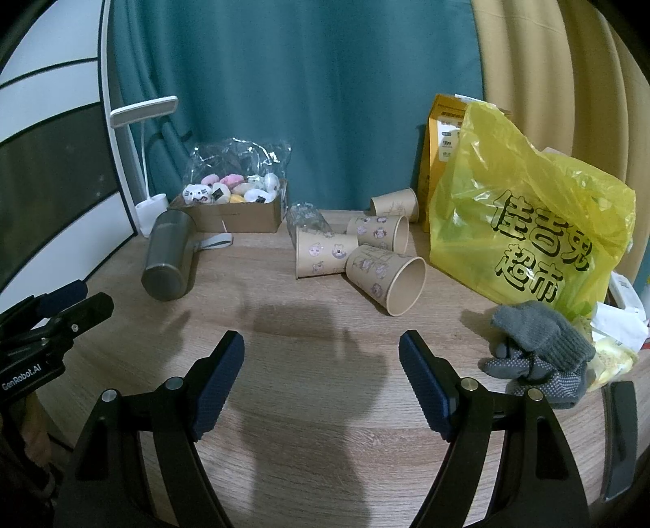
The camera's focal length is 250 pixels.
Tell me the distance from the viewpoint to the steel bottle at pixel 169,260. (in cm) Leave out the unit. 29.5
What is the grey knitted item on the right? It is a grey glove, or a pair of them bunched together.
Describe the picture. Black robot grippers reach over a wood-grain table holding tipped paper cups, a grey bottle, a box of small plush-like items, a yellow plastic bag and grey gloves, with teal and tan curtains behind.
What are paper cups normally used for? They are normally used for holding drinks.
Report the point-to-point distance between the yellow bag at pixel 528,228 and the steel bottle at pixel 169,260. (in cm) Leave out the unit. 48.4
The yellow bag at pixel 528,228 — depth (cm)? Leave out the unit. 24.5
The point at 484,350 and the point at 423,302: which is further from the camera? point at 423,302
